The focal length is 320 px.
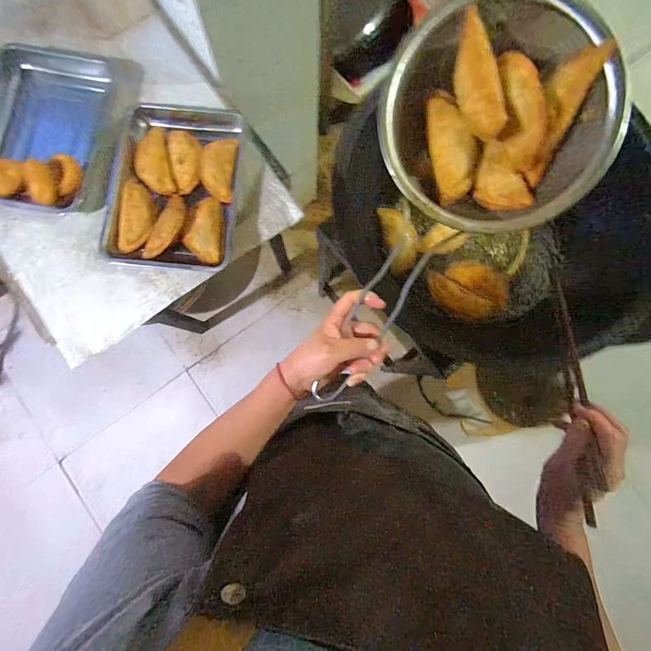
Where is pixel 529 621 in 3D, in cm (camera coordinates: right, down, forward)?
(17.7, 25.7, 27.7)

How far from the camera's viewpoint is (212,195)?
640 mm

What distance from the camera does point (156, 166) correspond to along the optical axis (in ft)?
2.103

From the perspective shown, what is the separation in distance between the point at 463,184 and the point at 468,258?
292 mm

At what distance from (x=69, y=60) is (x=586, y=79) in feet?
3.110

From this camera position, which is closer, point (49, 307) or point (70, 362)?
point (49, 307)

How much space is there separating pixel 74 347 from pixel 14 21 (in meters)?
0.706

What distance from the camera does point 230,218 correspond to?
608mm

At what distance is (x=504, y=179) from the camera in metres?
0.371

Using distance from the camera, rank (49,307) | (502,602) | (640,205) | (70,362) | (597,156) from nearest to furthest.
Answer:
1. (502,602)
2. (597,156)
3. (640,205)
4. (49,307)
5. (70,362)

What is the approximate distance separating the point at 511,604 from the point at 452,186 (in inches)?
16.85

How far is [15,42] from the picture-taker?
2.208 feet

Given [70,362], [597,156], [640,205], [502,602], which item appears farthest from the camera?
[70,362]

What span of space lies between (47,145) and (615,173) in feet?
3.709

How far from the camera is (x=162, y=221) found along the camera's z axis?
627mm

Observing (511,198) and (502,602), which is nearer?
(502,602)

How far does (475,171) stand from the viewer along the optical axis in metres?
0.385

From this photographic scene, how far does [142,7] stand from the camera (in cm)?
71.2

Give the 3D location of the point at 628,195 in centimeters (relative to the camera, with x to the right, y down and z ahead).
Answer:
(54.4, -23.3, 57.3)

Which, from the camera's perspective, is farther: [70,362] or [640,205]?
[70,362]

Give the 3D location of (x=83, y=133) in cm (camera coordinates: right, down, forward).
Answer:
(-52.8, -41.8, 69.6)

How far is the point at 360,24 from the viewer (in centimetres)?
110.1

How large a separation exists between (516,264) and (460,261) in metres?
0.117
